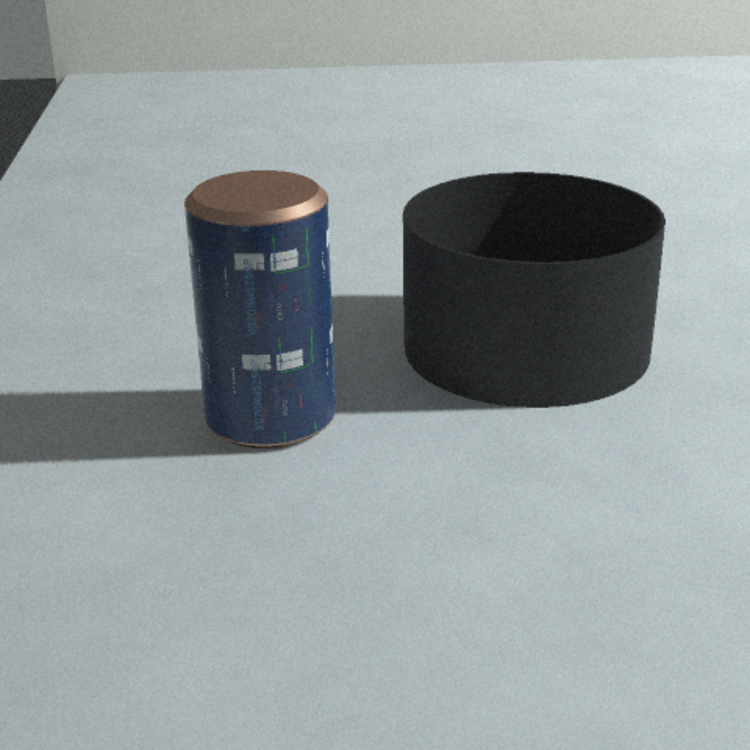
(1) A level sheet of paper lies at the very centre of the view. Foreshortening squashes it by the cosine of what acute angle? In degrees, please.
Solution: 62
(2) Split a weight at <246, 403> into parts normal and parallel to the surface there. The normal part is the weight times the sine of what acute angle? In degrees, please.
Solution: 0
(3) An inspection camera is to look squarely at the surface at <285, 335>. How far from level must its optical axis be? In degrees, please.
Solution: 0
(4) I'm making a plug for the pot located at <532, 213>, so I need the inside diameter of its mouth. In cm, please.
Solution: 13.5
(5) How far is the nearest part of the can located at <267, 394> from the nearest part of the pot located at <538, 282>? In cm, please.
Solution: 5.6
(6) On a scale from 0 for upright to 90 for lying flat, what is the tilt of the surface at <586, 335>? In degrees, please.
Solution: 0
